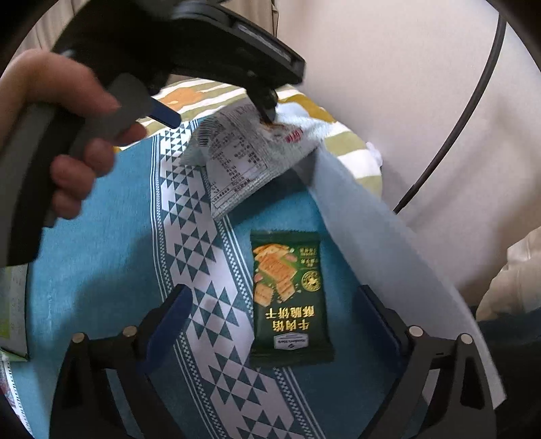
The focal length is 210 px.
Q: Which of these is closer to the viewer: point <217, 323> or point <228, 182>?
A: Of point <217, 323> and point <228, 182>, the shallower in depth is point <217, 323>.
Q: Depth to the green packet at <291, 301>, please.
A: The green packet at <291, 301> sits 129 millimetres from the camera.
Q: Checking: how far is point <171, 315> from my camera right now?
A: In camera coordinates, point <171, 315> has a depth of 86 millimetres.
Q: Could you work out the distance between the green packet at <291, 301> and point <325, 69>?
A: Measured point to point, the green packet at <291, 301> and point <325, 69> are 925 millimetres apart.
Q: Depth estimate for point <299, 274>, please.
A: Point <299, 274> sits 139 millimetres from the camera.
